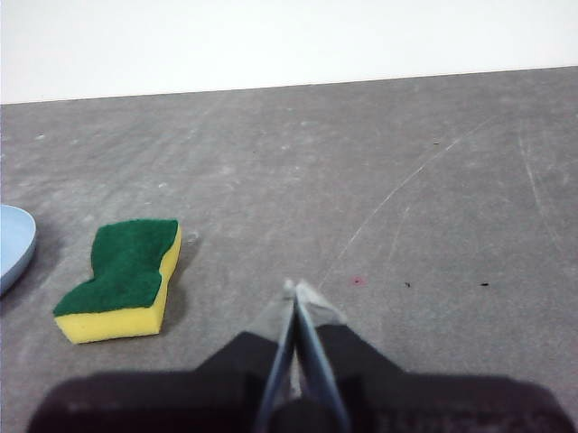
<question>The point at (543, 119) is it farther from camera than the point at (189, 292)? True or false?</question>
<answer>true</answer>
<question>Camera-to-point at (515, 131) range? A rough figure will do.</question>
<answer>about 50 centimeters</answer>
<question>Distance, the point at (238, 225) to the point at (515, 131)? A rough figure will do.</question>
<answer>about 36 centimeters</answer>
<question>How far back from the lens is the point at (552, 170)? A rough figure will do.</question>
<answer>about 41 centimeters</answer>
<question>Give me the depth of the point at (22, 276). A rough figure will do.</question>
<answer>about 35 centimeters</answer>
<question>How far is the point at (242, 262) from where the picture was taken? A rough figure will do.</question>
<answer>about 34 centimeters</answer>
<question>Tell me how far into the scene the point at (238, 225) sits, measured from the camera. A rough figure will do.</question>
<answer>about 38 centimeters</answer>
